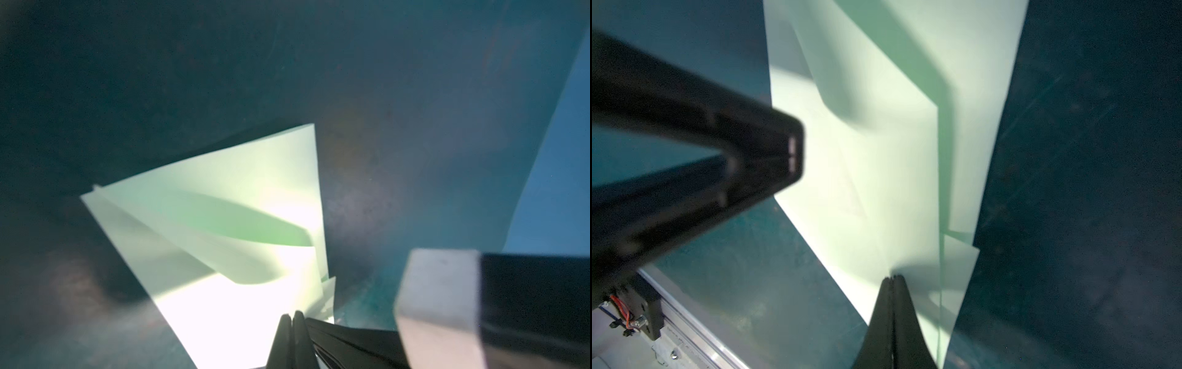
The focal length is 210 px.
What is the fingertip distance to the paper at x=879, y=144?
[A] 4 centimetres
[B] 2 centimetres
[C] 6 centimetres
[D] 3 centimetres
[C]
